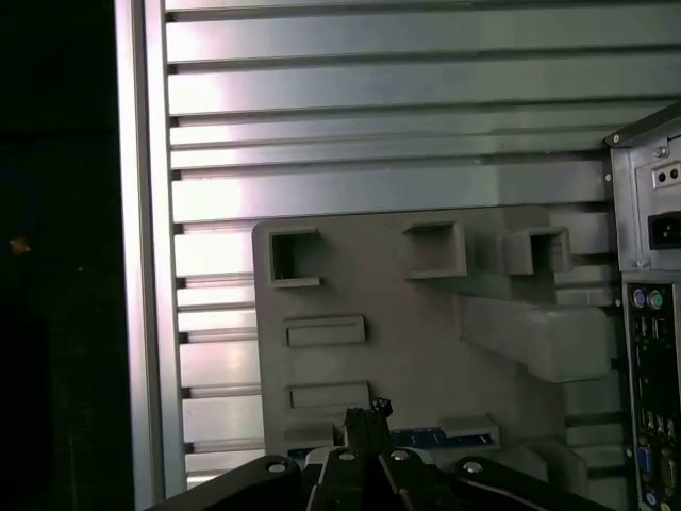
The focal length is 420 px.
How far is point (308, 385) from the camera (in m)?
0.29
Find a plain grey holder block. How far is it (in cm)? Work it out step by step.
Location: (559, 341)
Edges: (530, 372), (536, 304)
Size in the image = sqrt((536 - 530)^2 + (372 - 304)^2) = 68 px
True size: about 2.8 cm
Distance = focal length * true size / size in the image = 420 * 2.8 / 68 = 17.3 cm
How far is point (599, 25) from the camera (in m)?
0.32
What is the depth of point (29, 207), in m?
1.10
